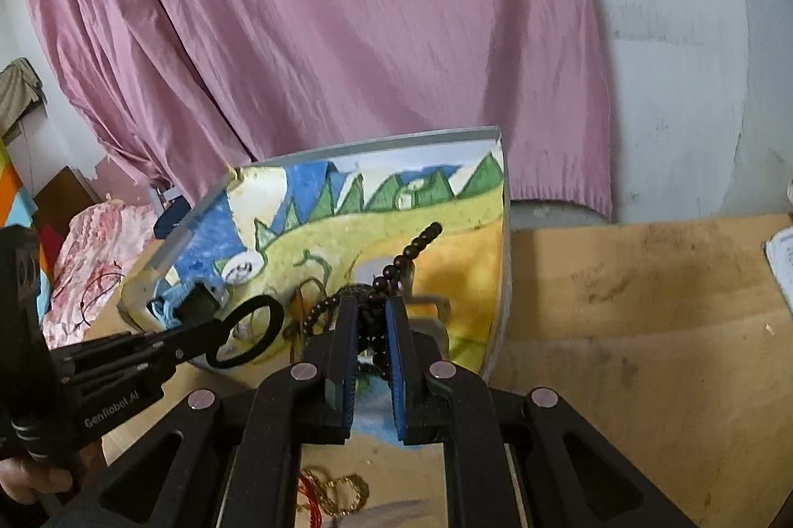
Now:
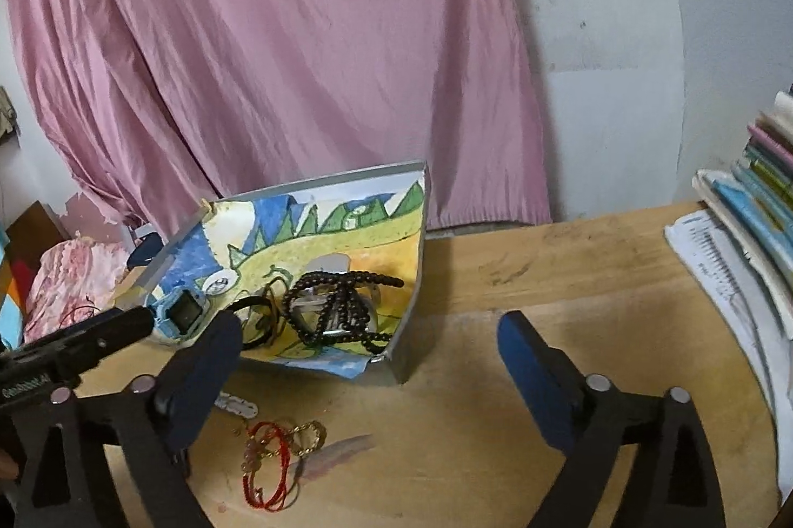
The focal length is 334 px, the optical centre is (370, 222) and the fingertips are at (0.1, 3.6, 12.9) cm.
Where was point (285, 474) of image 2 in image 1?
out of view
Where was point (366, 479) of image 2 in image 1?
out of view
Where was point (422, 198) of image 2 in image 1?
[500, 177]
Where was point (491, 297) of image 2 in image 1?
[587, 320]
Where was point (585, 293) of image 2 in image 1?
[691, 323]
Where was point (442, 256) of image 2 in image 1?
[528, 258]
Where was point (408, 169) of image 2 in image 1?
[478, 136]
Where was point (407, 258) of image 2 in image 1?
[482, 256]
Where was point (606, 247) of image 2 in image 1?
[709, 262]
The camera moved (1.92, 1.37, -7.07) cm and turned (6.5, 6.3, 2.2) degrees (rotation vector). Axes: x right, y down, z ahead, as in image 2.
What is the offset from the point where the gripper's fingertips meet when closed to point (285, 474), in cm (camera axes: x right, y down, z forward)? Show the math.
Match in image 1: out of view, so can't triangulate
Depth ~ 15.2 cm
Right of the camera ~ -5.0 cm
Down from the camera ~ 15.1 cm
Offset = (right, down, depth) - fingertips = (-5.0, 15.1, 15.2) - (0.1, 3.6, 12.9) = (-5.1, 11.5, 2.3) cm
Between the fingers? no
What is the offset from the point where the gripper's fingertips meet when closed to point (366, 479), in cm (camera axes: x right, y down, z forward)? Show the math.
Match in image 1: out of view, so can't triangulate
Depth ~ 14.7 cm
Right of the camera ~ -0.2 cm
Down from the camera ~ 14.6 cm
Offset = (right, down, depth) - fingertips = (-0.2, 14.6, 14.7) - (0.1, 3.6, 12.9) = (-0.3, 11.0, 1.8) cm
Between the fingers? no
